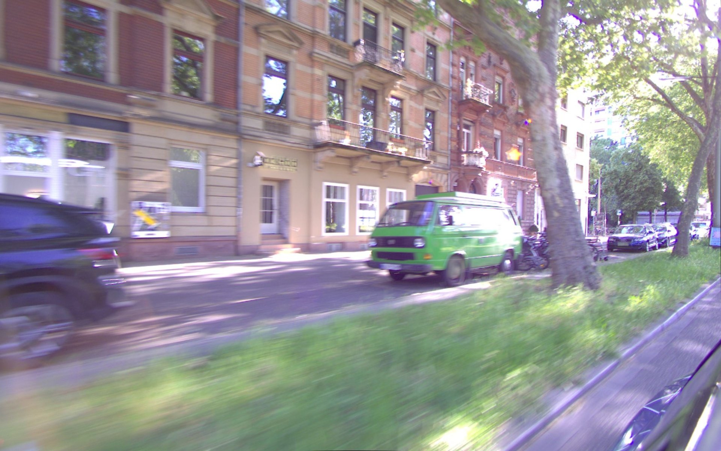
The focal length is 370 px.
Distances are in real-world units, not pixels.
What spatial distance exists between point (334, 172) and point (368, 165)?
1.99 metres

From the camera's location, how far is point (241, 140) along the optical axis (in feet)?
43.7

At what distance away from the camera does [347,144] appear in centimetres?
1482

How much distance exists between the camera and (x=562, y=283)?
6.86m

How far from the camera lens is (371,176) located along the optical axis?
17322 millimetres

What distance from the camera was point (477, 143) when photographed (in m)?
23.0

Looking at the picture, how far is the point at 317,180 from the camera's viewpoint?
50.4ft

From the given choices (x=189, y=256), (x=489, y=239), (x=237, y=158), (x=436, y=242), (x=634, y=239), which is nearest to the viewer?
(x=436, y=242)

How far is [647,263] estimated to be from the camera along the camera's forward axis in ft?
39.0

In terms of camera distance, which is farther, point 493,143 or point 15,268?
point 493,143

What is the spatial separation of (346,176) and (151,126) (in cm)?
775

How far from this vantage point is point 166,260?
36.8ft

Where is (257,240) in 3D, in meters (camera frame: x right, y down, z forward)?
(-3.63, 0.69, 13.73)

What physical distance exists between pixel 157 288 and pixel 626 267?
12.2 m

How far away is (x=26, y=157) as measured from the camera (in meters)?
13.7

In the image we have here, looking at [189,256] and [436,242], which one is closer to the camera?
[436,242]

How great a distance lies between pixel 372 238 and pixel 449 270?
184cm

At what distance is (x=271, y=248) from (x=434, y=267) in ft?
25.6

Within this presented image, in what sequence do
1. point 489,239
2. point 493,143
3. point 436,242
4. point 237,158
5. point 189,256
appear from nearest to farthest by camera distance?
point 436,242
point 489,239
point 189,256
point 237,158
point 493,143

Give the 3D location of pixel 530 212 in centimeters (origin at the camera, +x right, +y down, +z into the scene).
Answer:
(1309, -66, 2799)

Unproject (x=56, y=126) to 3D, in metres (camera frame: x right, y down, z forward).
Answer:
(-7.97, -2.44, 9.92)

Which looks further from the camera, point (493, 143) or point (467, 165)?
point (493, 143)

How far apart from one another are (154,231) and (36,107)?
4140 mm
